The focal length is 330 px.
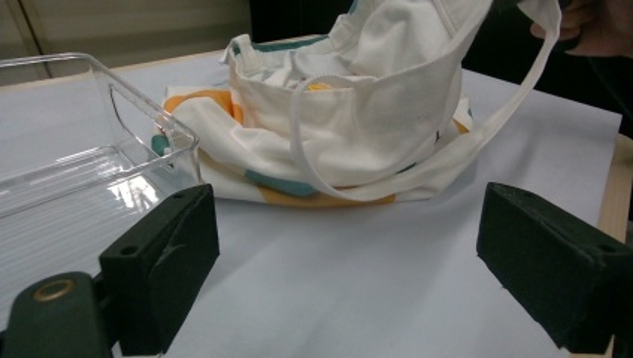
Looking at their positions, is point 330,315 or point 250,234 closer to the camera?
point 330,315

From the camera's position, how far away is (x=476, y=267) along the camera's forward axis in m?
0.208

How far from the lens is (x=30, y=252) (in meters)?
0.172

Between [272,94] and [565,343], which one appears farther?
[272,94]

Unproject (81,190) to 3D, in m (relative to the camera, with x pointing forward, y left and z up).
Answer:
(0.124, 0.091, -0.004)

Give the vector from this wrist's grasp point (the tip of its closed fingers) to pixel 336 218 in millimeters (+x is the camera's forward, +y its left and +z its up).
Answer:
(117, -5, -20)

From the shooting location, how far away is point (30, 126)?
218 millimetres

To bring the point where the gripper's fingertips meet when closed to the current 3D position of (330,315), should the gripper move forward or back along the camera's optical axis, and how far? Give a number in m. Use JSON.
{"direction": "forward", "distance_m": 0.058}

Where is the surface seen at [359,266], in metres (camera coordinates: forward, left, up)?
(0.200, -0.026, -0.054)

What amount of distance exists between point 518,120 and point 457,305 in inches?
12.09

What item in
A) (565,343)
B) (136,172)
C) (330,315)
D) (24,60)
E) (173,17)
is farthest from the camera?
(173,17)

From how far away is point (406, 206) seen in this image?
248 mm

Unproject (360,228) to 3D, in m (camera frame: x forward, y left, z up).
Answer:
(0.225, -0.030, -0.035)

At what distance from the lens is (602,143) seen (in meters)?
0.365

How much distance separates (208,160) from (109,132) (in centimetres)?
9.3

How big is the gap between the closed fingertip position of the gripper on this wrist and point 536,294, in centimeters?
6.0

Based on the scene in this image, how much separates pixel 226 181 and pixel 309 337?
115 mm

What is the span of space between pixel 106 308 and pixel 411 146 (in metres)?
0.194

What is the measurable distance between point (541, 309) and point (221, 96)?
0.269m

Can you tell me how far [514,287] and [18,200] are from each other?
0.285 m

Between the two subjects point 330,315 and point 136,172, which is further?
point 330,315

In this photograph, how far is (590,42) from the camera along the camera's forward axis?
1.107 ft

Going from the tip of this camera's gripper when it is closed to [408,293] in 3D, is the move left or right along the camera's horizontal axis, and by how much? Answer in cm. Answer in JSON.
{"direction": "right", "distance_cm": 4.4}

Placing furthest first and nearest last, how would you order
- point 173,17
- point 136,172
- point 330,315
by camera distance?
point 173,17, point 330,315, point 136,172

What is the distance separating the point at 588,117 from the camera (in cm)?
42.4

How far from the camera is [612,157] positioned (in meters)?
0.343

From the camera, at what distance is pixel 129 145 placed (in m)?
0.237
